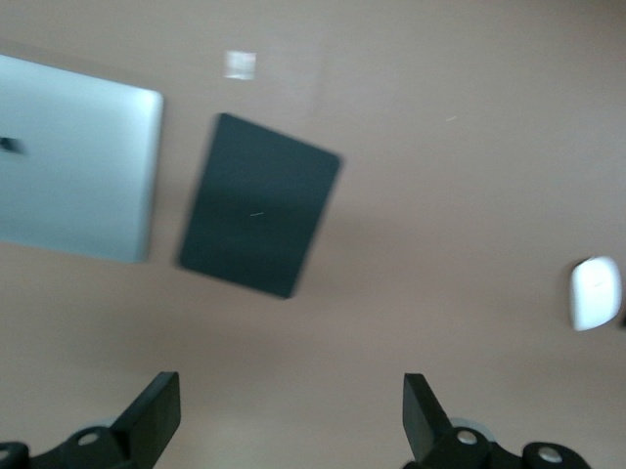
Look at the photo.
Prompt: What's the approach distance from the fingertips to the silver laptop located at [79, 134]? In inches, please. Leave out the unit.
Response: 11.1

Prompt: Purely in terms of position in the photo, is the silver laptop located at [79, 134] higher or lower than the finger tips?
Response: higher

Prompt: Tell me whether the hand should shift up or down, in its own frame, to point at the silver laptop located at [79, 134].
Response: up

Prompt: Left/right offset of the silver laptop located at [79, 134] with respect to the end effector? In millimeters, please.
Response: left 262

